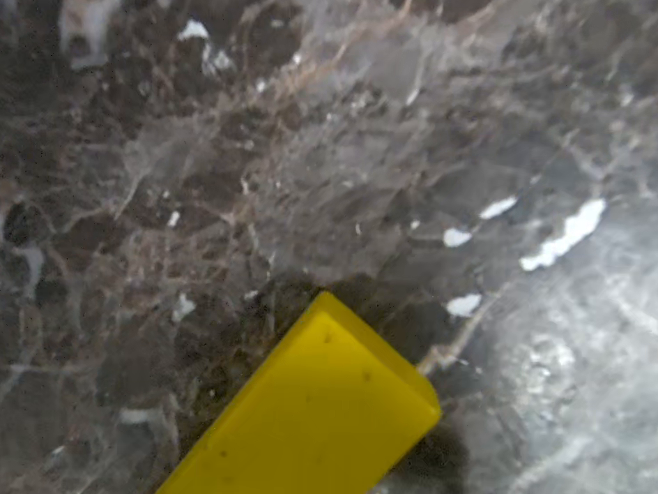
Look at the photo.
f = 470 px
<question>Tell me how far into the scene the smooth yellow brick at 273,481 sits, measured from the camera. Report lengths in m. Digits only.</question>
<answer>0.09</answer>
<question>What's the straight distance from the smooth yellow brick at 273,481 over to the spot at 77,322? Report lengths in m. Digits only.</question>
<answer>0.06</answer>
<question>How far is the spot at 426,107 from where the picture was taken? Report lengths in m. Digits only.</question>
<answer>0.09</answer>
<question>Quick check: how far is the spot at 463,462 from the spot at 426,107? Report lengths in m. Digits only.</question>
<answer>0.07</answer>
